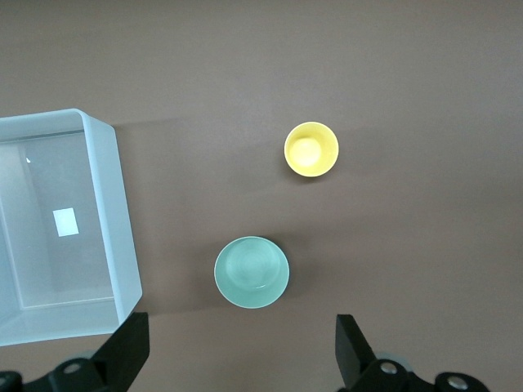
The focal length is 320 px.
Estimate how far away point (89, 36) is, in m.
0.508
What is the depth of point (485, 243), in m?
0.546
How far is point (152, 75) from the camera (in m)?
0.515
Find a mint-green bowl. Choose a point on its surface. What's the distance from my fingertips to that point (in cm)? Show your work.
Where the fingertips would meet: at (244, 319), depth ≈ 16.4 cm
Mint-green bowl: at (251, 267), depth ≈ 55.4 cm
Forward = object depth - fingertip depth = 55.4 - 16.4 = 39.0 cm
Right of the fingertips ≈ -1.2 cm
Down from the fingertips ≈ 5.7 cm
Straight-line distance = √(forward² + right² + down²) = √(39.0² + (-1.2)² + 5.7²) = 39.4 cm
